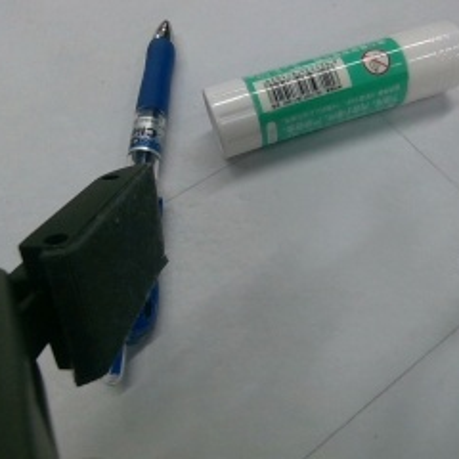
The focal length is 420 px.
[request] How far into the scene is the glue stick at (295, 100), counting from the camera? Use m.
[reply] 0.141 m
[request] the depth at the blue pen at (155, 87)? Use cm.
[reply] 16.0 cm
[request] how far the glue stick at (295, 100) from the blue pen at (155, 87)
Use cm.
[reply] 5.8 cm
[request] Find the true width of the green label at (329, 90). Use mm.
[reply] 23 mm
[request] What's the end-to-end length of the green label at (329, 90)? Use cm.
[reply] 5.6 cm
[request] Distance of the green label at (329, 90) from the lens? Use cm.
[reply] 14.3 cm
